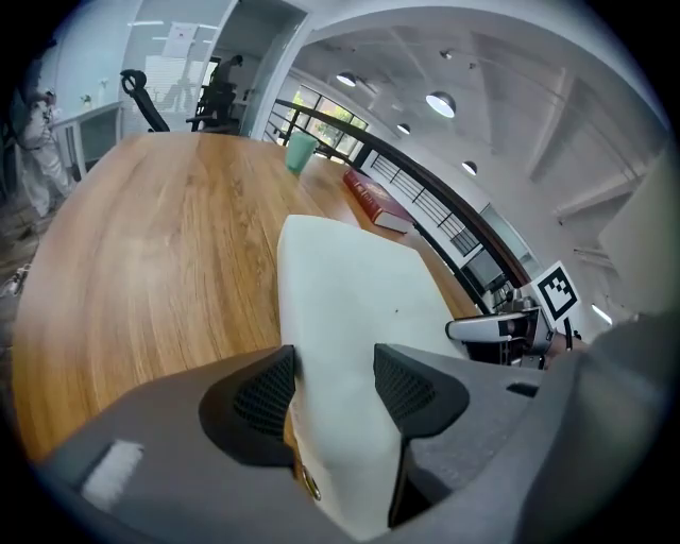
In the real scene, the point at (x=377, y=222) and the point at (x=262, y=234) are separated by 32.8 centimeters, point to point.
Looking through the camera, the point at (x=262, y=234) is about 22.7 centimeters away.
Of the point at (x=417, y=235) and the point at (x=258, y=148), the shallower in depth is the point at (x=258, y=148).
